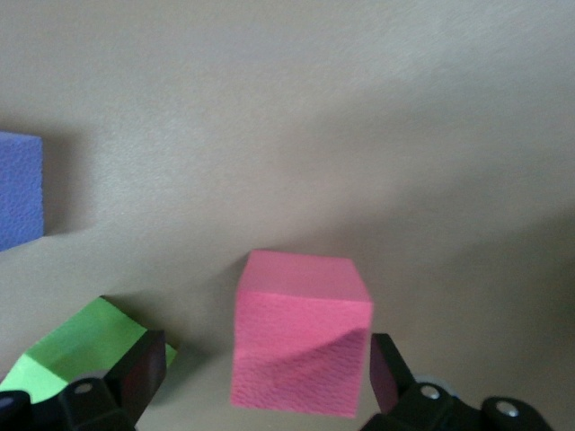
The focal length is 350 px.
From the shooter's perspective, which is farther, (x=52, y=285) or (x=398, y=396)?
(x=52, y=285)

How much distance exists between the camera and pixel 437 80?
184 mm

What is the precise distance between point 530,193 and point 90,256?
0.262 m

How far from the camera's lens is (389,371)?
0.396 feet

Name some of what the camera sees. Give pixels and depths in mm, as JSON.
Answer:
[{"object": "green cube", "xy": [76, 345], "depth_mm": 179}, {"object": "pinkish-red block", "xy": [302, 345], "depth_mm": 154}]

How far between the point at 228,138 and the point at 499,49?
0.493 ft

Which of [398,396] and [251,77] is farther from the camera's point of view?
[251,77]

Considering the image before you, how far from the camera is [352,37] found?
0.180 metres

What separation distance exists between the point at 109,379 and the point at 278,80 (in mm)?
156

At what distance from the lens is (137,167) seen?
0.649 ft

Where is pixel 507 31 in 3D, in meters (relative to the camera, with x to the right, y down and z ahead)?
(0.112, -0.097, 0.178)

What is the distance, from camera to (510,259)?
20.6 centimetres

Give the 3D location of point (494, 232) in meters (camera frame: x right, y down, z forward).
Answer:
(0.119, 0.007, 0.202)

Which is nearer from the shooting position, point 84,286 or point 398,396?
point 398,396

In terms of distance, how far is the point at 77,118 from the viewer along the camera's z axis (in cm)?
19.2

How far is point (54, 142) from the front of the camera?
0.196 m

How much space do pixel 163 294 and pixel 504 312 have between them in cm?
21.2

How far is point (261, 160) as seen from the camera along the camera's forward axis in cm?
19.5
